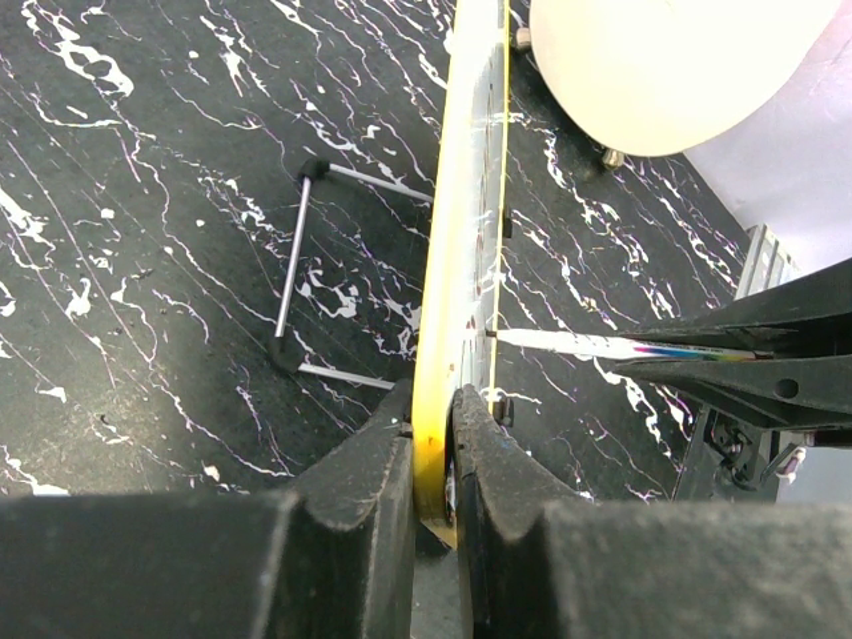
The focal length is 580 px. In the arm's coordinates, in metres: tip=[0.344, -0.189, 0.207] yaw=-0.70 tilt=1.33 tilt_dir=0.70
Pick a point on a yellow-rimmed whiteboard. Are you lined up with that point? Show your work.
Yellow-rimmed whiteboard: at (462, 262)
Spot straight below the gripper: (227, 481)
Error right in the picture ~ -0.012 m (measured in the arm's xy plane; from this camera angle, the point appears right of the landing spot)
Error up in the picture ~ 0.021 m
Picture right, in the arm's axes = (cos(yaw), sin(yaw)) = (cos(-0.70), sin(-0.70)) = (0.765, -0.644)
Picture up, in the arm's axes = (-sin(yaw), cos(yaw)) = (0.644, 0.765)
Move = error right * picture right + error up * picture up = -0.012 * (0.765, -0.644) + 0.021 * (0.644, 0.765) = (0.004, 0.024) m
Target = tip + move = (0.344, -0.189) + (0.004, 0.024) = (0.348, -0.165) m
Distance to move = sqrt(0.004**2 + 0.024**2) = 0.024 m
Lined up (within 0.02 m)? 0.024 >= 0.02, so no
